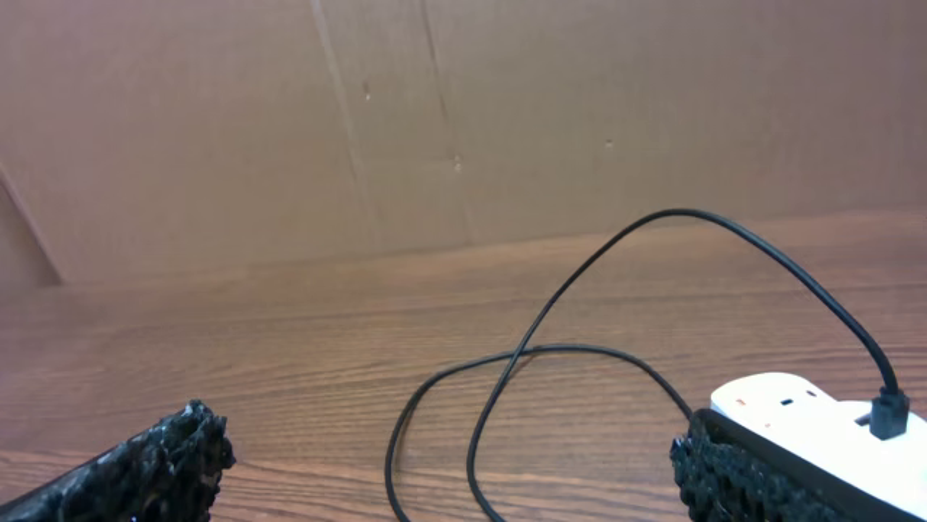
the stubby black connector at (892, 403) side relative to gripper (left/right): right
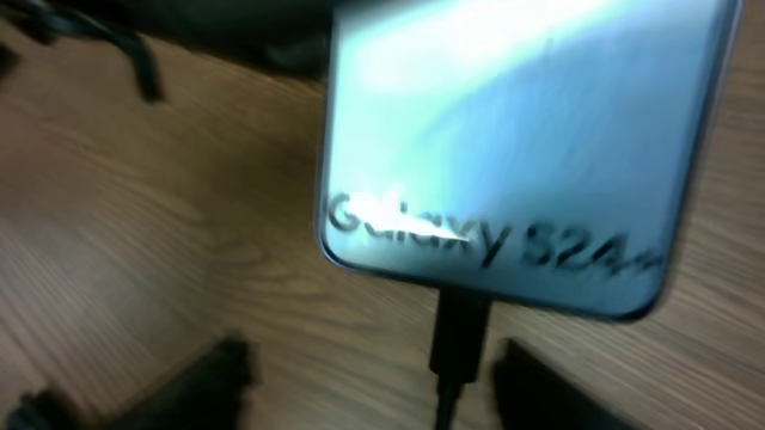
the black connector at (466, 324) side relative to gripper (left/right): right
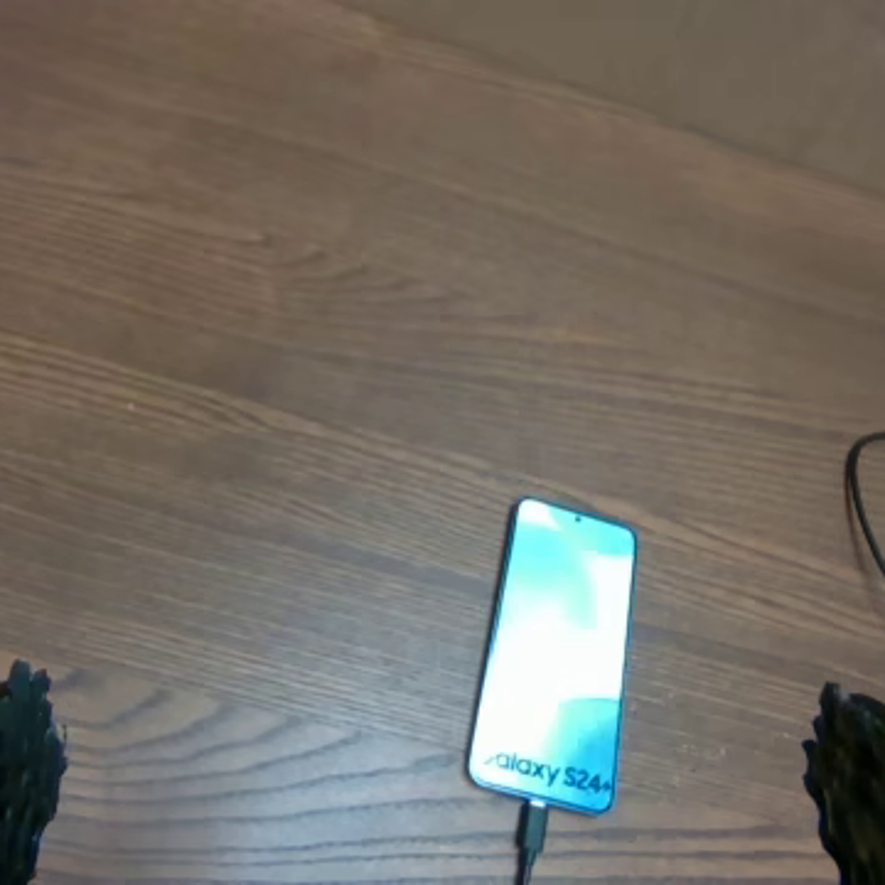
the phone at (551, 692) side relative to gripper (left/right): right
